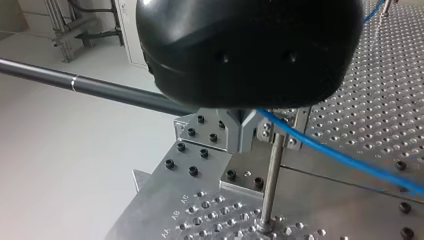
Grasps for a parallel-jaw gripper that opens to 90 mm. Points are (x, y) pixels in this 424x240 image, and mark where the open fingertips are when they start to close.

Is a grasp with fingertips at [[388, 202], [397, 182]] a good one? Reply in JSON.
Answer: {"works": true}

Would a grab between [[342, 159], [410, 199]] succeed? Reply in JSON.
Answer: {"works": false, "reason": "blocked"}

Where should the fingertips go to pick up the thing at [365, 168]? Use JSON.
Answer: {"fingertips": [[365, 187], [377, 165]]}

